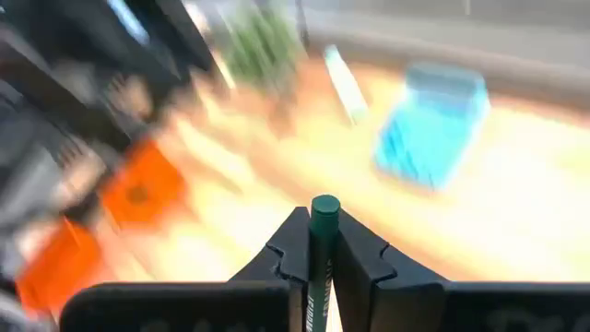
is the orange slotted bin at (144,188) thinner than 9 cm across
No

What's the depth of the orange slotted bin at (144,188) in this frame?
60 cm, roughly.

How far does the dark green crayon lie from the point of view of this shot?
9 cm or so.

